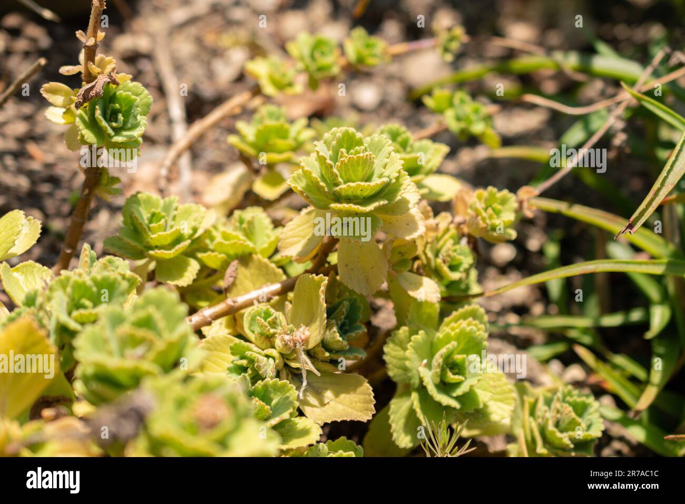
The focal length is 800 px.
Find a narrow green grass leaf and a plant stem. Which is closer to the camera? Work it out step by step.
Narrow green grass leaf: pixel (585, 320), depth ≈ 33.5 cm
Plant stem: pixel (261, 291), depth ≈ 27.0 cm
Compare the depths: 27.0 < 33.5
Answer: plant stem
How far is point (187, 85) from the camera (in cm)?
39.7
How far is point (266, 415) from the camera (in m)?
0.239
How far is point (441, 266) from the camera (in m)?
0.284
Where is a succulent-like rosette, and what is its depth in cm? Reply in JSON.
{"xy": [292, 355], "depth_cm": 25.6}
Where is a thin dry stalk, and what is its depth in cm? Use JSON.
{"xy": [602, 129], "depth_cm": 32.1}
